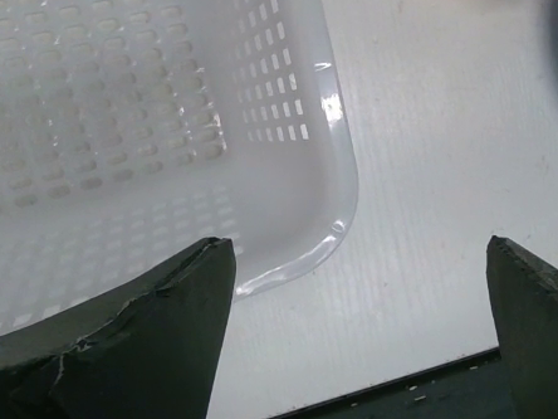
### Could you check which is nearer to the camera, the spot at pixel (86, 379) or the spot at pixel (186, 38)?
the spot at pixel (86, 379)

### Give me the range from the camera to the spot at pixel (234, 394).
336 millimetres

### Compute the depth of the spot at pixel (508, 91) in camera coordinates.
329 millimetres

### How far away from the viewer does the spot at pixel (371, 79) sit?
317 millimetres

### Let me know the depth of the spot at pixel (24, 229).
306 millimetres

